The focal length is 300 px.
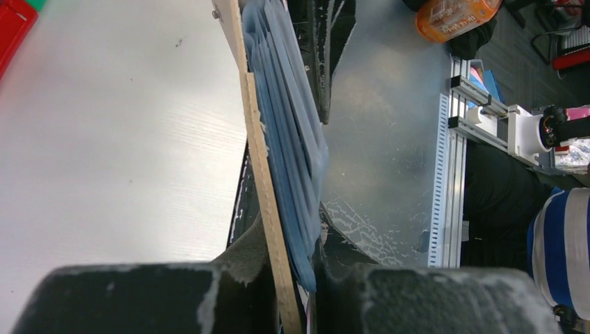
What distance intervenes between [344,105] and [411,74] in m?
0.230

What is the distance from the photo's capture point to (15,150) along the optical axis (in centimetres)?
32.8

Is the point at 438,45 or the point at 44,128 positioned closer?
the point at 44,128

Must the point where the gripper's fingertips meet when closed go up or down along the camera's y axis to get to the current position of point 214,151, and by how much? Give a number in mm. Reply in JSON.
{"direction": "up", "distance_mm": 43}

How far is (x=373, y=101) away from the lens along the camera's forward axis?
24.53 inches

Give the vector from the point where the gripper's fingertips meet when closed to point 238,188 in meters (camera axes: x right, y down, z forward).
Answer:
(-0.091, 0.012, 0.309)

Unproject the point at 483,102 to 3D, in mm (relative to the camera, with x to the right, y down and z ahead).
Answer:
(502, -178, 816)

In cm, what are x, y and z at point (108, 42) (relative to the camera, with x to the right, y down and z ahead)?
(-24.5, -16.2, 38.3)

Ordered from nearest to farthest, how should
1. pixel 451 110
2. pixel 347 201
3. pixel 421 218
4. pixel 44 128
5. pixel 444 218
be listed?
1. pixel 44 128
2. pixel 347 201
3. pixel 421 218
4. pixel 444 218
5. pixel 451 110

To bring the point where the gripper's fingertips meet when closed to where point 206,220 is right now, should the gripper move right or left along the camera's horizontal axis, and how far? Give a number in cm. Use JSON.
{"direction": "left", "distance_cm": 13.0}

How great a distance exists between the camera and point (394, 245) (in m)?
0.617

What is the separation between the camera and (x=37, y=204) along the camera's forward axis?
0.334m

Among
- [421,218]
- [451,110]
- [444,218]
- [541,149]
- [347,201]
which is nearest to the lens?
[347,201]

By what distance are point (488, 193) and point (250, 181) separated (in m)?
0.670

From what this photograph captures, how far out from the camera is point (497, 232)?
899 mm

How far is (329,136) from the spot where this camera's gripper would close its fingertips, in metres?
0.416

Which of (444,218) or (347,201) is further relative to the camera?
(444,218)

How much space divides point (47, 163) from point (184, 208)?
6.33 inches

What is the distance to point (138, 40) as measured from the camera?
0.401 meters

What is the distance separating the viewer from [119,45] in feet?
1.276

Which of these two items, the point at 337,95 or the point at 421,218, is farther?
the point at 421,218

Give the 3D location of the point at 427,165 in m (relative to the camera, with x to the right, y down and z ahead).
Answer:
(0.297, -0.006, 0.697)

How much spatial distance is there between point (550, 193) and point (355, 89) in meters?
0.768

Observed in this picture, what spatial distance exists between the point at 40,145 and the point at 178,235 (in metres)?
0.188

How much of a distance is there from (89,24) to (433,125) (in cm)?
68.6

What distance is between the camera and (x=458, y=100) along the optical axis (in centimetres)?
78.4

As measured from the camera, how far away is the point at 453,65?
0.792 metres
